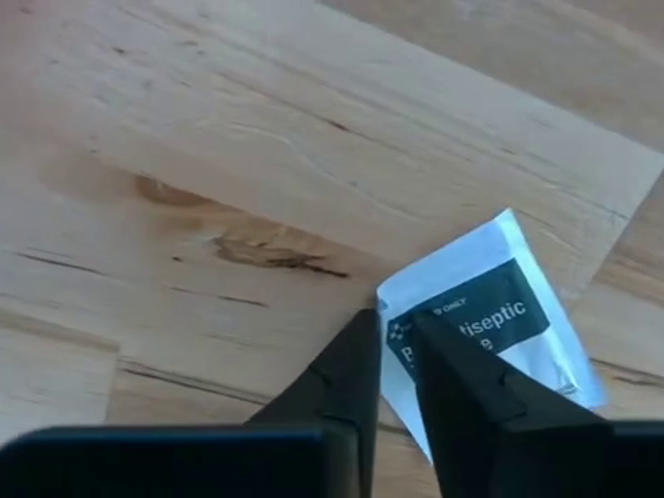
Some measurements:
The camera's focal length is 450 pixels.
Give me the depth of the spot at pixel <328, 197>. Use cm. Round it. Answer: Maybe 9 centimetres.
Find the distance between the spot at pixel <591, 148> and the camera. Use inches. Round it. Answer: About 3 inches.
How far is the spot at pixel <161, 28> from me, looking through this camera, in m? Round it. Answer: Estimated at 0.08 metres.
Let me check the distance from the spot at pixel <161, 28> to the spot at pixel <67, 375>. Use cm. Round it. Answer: Close to 7 centimetres.
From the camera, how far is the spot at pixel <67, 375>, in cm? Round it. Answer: The depth is 10 centimetres.
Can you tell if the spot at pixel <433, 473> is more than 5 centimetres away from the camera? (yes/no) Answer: Yes.
